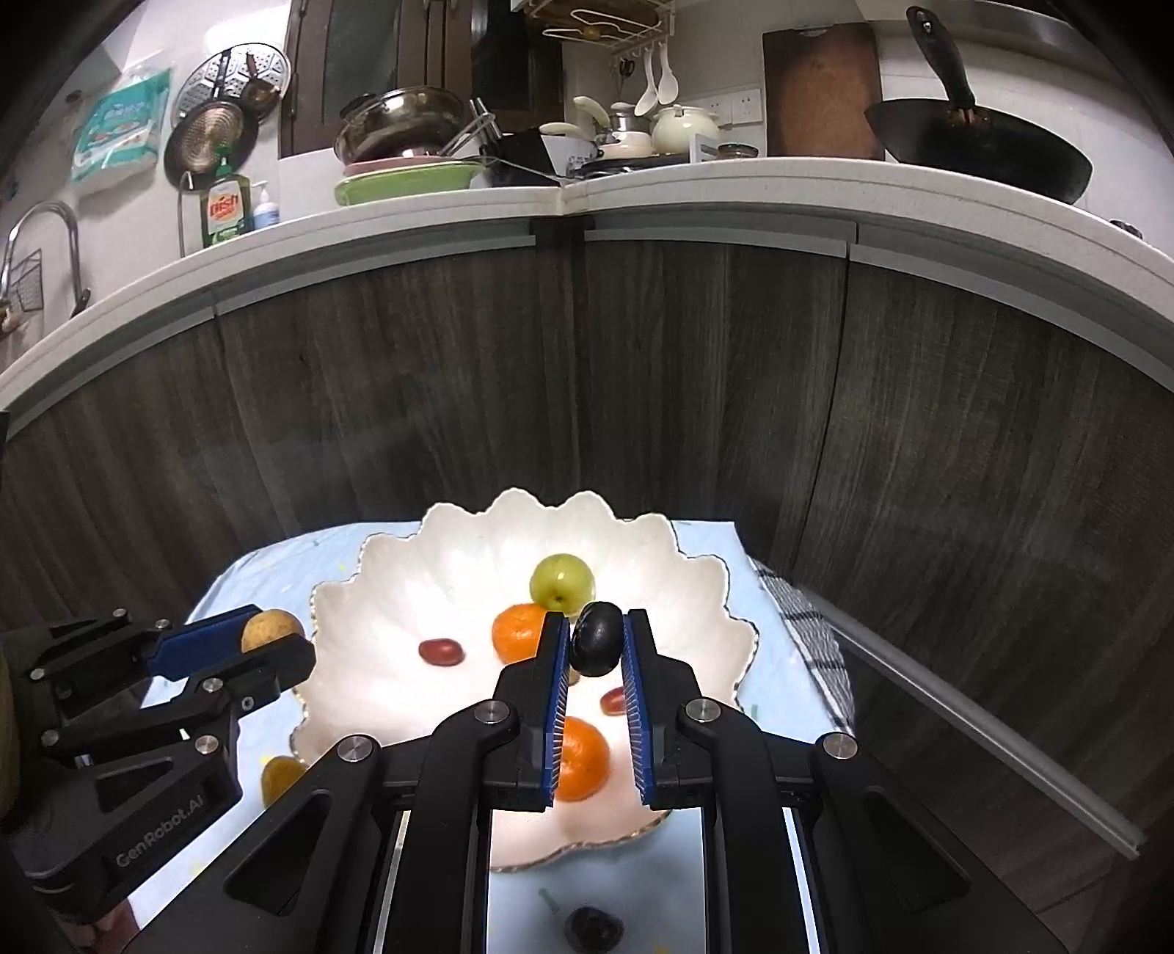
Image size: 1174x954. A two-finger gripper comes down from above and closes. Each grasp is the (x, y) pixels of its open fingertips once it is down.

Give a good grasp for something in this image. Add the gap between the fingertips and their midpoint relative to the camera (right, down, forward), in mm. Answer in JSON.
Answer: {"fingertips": [[437, 693], [448, 625]], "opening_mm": 60, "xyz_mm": [-106, 108, 294]}

